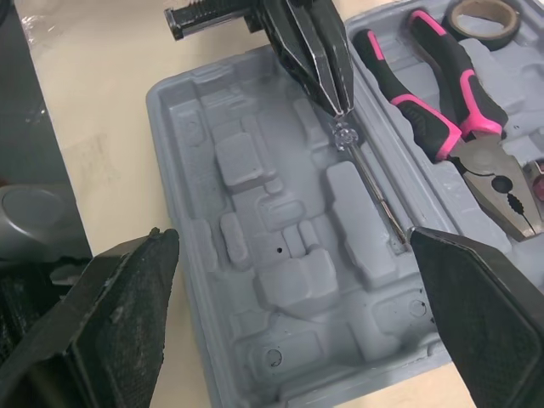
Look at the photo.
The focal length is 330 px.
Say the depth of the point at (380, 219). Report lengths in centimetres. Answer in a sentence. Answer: It's about 16.3 cm away.
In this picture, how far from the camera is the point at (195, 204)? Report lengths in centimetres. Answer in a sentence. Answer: It's roughly 18.4 cm from the lens.
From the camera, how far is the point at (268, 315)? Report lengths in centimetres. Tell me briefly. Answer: Looks like 15.8 cm.
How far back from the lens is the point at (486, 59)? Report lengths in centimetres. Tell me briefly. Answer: 19.5 cm from the camera.
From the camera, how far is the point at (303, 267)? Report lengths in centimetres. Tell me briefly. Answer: Around 15.6 cm.
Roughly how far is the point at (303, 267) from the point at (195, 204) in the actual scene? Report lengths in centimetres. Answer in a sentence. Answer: I'd say 7.0 cm.
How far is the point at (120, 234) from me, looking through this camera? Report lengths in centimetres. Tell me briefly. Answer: 20.1 cm or so.
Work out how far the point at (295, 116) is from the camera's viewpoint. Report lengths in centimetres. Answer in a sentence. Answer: It's roughly 20.0 cm from the lens.
